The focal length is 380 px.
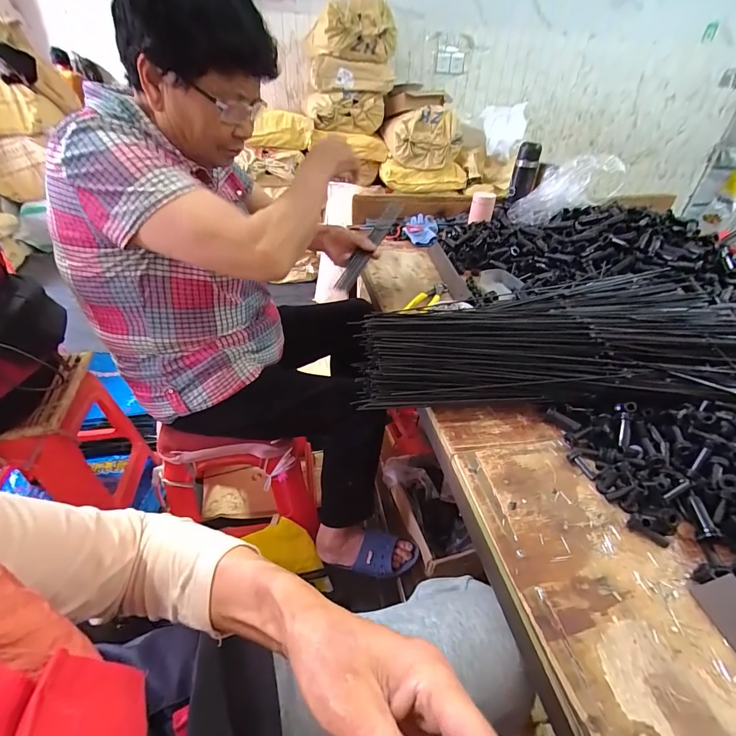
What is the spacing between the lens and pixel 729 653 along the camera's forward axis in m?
0.32

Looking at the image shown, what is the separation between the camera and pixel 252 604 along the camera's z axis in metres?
0.26

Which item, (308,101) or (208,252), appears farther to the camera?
(308,101)

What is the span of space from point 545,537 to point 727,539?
183 mm

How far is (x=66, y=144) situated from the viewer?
0.52 m

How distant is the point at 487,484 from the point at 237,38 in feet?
2.46

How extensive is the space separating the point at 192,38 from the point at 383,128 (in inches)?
70.16

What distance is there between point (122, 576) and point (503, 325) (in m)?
0.52

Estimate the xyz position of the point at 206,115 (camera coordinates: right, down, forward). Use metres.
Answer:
(-0.242, -0.377, 0.570)

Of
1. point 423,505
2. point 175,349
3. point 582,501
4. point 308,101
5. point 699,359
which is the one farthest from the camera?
point 308,101

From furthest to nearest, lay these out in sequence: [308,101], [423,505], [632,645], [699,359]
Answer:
[308,101], [423,505], [699,359], [632,645]

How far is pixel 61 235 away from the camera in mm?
598

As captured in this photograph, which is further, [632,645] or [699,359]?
[699,359]

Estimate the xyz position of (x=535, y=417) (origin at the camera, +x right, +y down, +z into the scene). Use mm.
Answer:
(235, 69, 537)

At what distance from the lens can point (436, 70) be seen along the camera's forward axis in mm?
2221

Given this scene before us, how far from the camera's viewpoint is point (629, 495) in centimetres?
42.7

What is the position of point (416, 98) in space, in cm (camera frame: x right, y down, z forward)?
(23.9, -134.1, 189.7)

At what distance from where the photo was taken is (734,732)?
11.12 inches

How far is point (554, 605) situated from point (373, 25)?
7.769 feet

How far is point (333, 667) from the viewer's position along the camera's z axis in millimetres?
193

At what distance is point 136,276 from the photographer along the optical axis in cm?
62.8

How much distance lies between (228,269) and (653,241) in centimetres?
80.8
